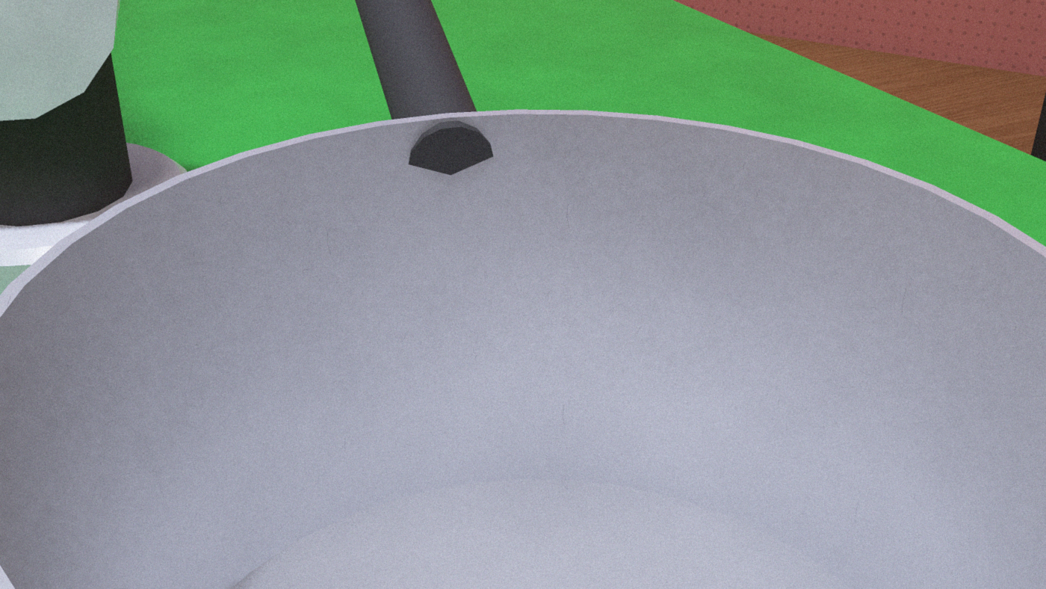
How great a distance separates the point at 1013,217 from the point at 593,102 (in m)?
0.22

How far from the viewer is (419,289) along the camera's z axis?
0.31m

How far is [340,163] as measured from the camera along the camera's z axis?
0.28 m

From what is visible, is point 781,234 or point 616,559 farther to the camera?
point 616,559

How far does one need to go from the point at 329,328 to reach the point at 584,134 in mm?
81

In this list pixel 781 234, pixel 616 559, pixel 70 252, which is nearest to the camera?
pixel 70 252

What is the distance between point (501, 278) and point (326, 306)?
0.05m

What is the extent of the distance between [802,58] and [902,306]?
449 millimetres

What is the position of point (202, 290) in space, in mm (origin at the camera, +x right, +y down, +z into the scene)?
(-73, -1, 267)

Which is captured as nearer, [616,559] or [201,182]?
[201,182]

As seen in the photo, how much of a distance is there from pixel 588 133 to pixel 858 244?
0.07 meters

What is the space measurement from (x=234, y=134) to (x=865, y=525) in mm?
387

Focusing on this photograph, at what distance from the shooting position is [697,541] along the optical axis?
1.050ft

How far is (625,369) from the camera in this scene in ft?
1.06

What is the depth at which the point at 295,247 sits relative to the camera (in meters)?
0.28

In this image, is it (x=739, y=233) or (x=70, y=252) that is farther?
(x=739, y=233)

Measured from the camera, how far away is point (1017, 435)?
0.24 meters

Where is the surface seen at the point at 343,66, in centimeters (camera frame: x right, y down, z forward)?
(-10.1, -12.8, 66.7)

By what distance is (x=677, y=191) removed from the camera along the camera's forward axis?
294mm

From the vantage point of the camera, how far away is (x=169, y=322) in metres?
0.26

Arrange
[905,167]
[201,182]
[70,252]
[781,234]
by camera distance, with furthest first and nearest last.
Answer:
[905,167], [781,234], [201,182], [70,252]

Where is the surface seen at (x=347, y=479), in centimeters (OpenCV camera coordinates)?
(-4.8, 5.0, 32.2)

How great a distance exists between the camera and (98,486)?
0.805 ft
